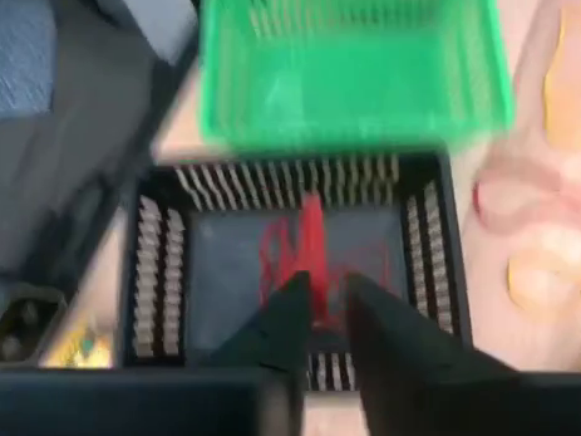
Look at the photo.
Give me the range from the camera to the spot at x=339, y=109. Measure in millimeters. 255 millimeters
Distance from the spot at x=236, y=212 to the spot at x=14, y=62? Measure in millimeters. 412 millimeters
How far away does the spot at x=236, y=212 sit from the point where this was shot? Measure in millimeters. 243 millimeters
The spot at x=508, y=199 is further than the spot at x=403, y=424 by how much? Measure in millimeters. 168 millimeters
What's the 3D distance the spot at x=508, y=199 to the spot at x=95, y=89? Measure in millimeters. 443 millimeters
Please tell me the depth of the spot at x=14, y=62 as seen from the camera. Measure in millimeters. 474 millimeters
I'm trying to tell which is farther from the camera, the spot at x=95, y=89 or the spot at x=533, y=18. the spot at x=95, y=89
